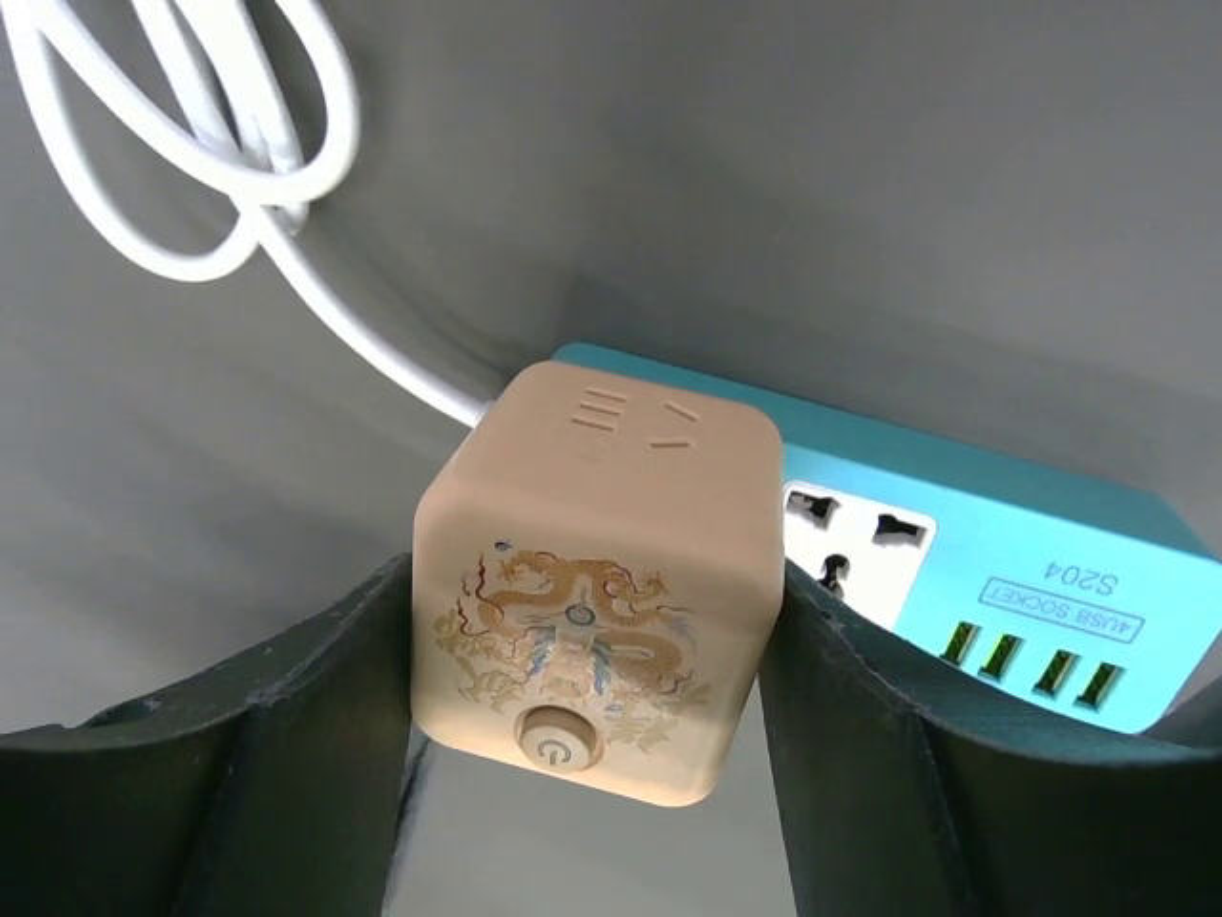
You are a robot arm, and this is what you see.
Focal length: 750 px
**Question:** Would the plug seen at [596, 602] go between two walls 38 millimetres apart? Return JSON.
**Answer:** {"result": false}

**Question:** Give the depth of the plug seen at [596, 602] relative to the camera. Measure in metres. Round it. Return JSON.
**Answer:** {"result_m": 0.11}

